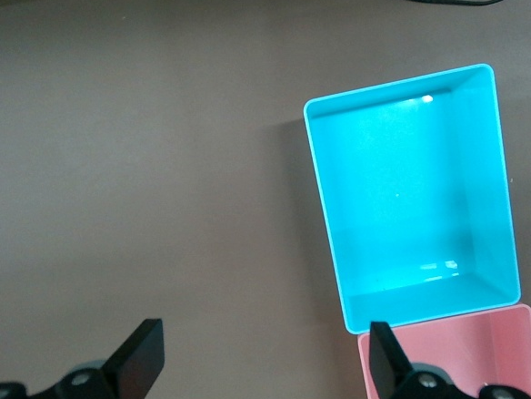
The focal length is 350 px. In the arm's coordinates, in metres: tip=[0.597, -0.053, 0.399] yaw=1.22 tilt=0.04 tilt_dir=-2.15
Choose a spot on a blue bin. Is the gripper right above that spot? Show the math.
Blue bin: at (409, 160)
Spot straight below the gripper: (292, 212)
Offset right in the picture: about 0.181 m
Offset up in the picture: about 0.078 m
Picture right, in the arm's axes = (cos(yaw), sin(yaw)) = (cos(1.22), sin(1.22)) = (0.344, 0.939)
Picture up, in the arm's axes = (-sin(yaw), cos(yaw)) = (-0.939, 0.344)
Move = offset right * picture right + offset up * picture up = 0.181 * (0.344, 0.939) + 0.078 * (-0.939, 0.344) = (-0.011, 0.197) m
Goal = tip + move = (0.597, -0.053) + (-0.011, 0.197) = (0.586, 0.144) m
Distance to move = sqrt((-0.011)^2 + 0.197^2) = 0.197 m
Lined up (within 0.02 m)? 0.197 >= 0.02, so no
